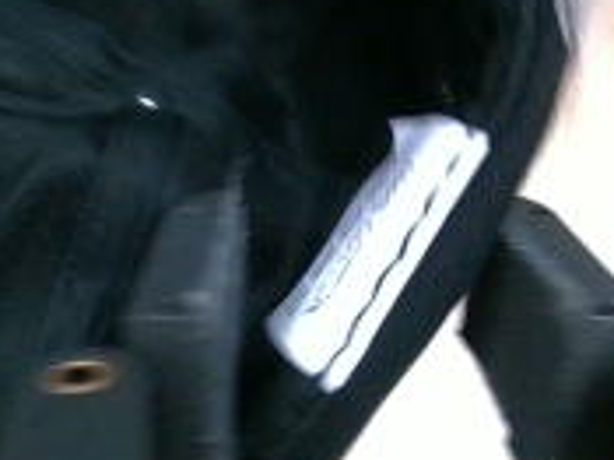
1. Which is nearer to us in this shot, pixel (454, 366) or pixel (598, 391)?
pixel (598, 391)
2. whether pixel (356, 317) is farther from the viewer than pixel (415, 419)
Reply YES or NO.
NO.
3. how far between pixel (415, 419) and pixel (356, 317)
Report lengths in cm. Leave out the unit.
9.0
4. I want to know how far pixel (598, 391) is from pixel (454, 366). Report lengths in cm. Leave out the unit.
9.9
